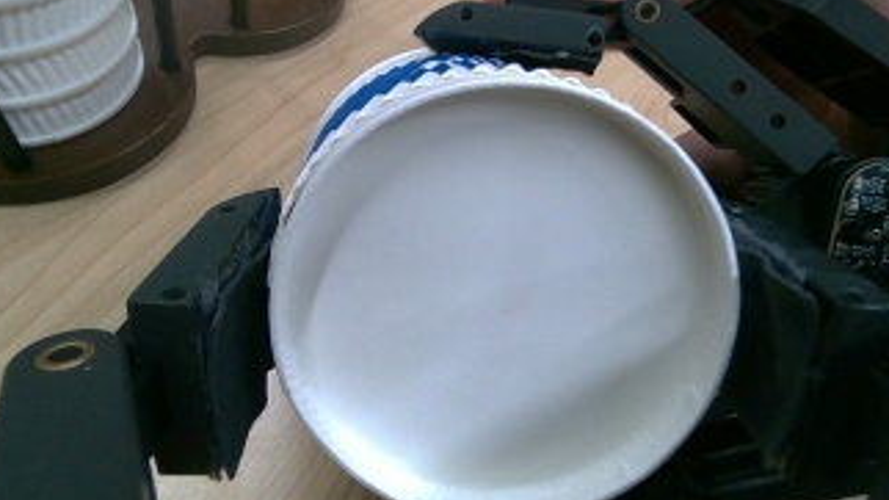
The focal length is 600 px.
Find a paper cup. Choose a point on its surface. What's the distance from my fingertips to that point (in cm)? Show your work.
Where the fingertips would meet: pixel (468, 261), depth: about 11.4 cm
Paper cup: pixel (503, 269), depth: about 7.9 cm
Ahead = object depth - fingertip depth = 7.9 - 11.4 = -3.5 cm
Right of the fingertips: about 0.2 cm
Down from the fingertips: about -0.1 cm
Distance = sqrt(ahead^2 + right^2 + down^2) = sqrt((-3.5)^2 + 0.2^2 + (-0.1)^2) = 3.5 cm
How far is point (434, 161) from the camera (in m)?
0.078
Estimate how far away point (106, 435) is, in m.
0.056
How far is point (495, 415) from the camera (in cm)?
8.1
